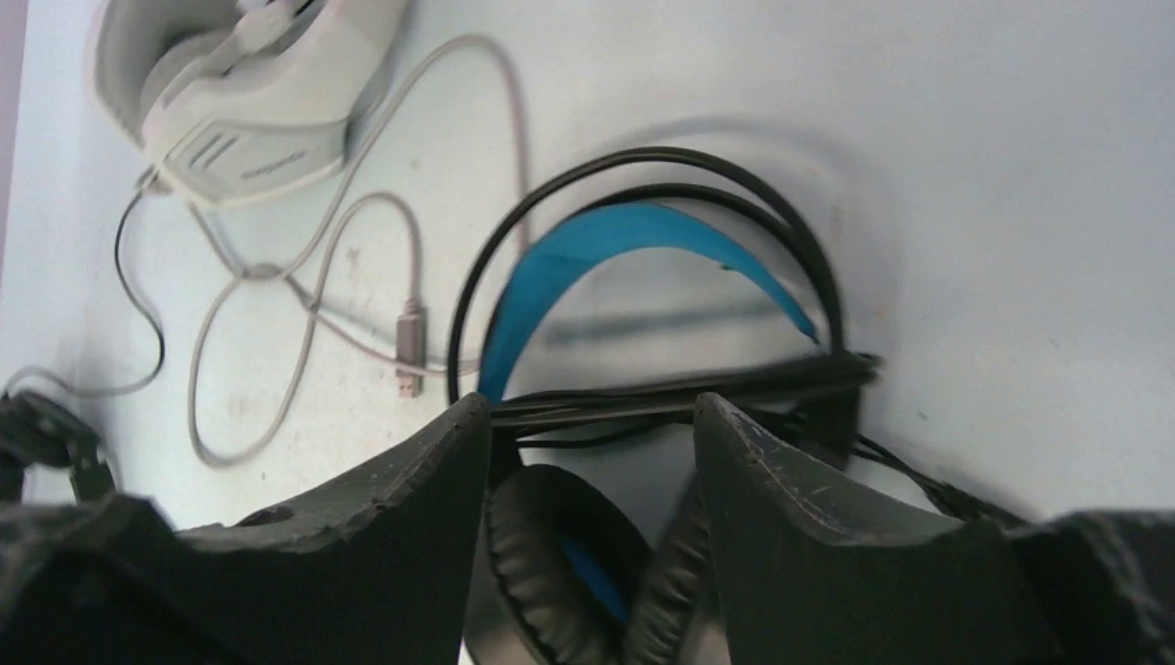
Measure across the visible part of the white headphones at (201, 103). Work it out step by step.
Physical size: about 15.3 cm
Edges: (99, 103), (355, 103)
Size in pixels = 355 - 99 = 256 px
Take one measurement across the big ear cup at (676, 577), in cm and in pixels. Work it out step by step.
Physical size: about 1.8 cm
Edges: (648, 566), (706, 590)
Size in pixels = sqrt((706 - 648)^2 + (590 - 566)^2) = 63 px
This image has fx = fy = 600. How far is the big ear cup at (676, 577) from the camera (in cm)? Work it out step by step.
Depth = focal length * physical size / size in pixels = 600 * 1.8 / 63 = 17.1 cm
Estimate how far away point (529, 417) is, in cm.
23.7
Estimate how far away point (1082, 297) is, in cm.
20.9
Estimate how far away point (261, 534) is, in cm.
6.6
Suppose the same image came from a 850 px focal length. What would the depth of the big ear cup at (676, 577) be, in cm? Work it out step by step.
Depth = focal length * physical size / size in pixels = 850 * 1.8 / 63 = 24.3 cm
